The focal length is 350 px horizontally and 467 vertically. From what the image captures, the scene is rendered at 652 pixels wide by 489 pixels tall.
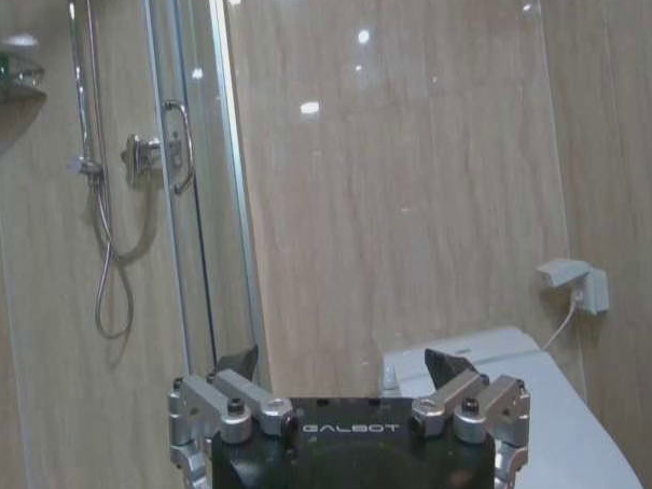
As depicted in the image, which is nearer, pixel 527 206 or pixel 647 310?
pixel 647 310

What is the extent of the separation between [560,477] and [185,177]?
858 millimetres

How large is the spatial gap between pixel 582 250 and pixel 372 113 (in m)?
0.795

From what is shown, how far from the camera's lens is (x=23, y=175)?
1.237m

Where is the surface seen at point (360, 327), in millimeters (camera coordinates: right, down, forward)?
(112, 211, 1176)

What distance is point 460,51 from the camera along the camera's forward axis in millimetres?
1223

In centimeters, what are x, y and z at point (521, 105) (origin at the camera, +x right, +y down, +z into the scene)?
(67.7, -36.5, 121.3)

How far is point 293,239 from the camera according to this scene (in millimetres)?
1200

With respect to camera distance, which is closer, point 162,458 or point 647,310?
point 647,310

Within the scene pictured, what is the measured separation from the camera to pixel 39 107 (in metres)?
1.248

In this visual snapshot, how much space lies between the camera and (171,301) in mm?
1182

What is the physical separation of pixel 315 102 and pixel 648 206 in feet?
3.238

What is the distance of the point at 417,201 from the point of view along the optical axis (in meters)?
1.198

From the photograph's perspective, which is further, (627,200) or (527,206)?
(527,206)

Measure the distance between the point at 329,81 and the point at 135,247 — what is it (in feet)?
2.598

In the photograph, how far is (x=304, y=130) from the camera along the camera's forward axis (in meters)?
1.211

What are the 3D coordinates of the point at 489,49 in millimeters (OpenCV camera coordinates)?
(572, -515, 1224)

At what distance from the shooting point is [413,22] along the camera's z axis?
1.219m

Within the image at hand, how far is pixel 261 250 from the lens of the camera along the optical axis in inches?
47.40

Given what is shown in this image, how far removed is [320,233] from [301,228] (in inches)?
2.65

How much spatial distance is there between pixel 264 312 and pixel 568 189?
3.588 feet
